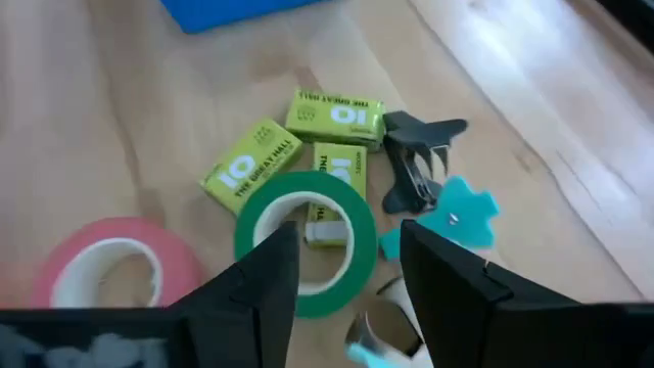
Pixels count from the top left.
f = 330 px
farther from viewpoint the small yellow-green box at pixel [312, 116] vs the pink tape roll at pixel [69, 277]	small yellow-green box
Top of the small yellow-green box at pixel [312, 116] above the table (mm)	15
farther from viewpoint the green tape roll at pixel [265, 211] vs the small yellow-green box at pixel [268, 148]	small yellow-green box
